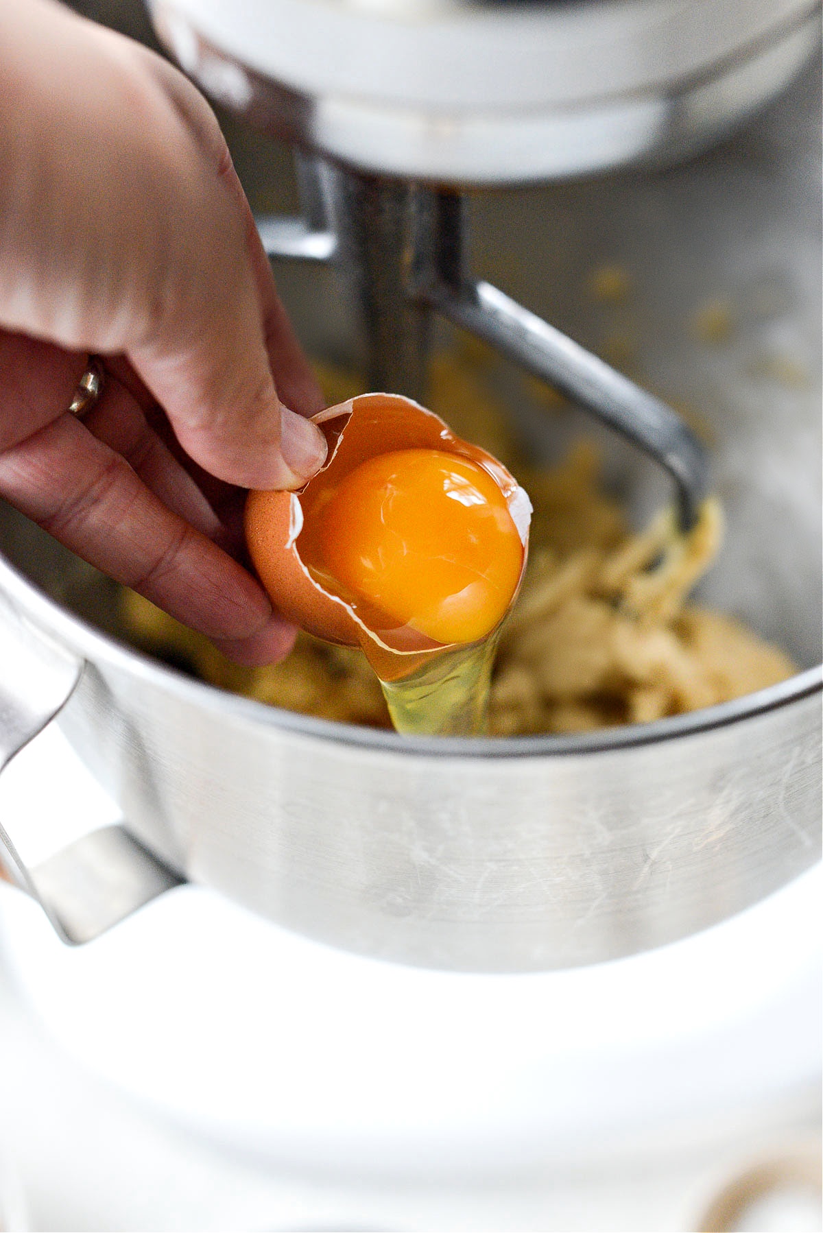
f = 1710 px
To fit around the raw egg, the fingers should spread 47 mm.
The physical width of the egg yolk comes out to 36 mm.
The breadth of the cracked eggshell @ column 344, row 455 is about 42 mm.
